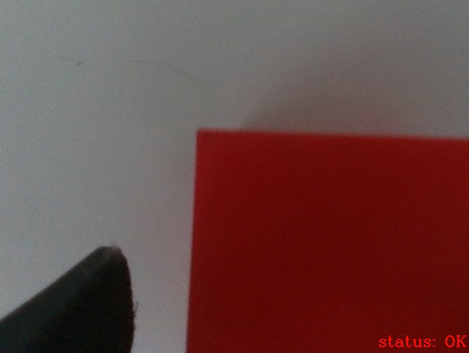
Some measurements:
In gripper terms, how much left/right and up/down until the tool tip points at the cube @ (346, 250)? right: 0.1in, up: 0.5in
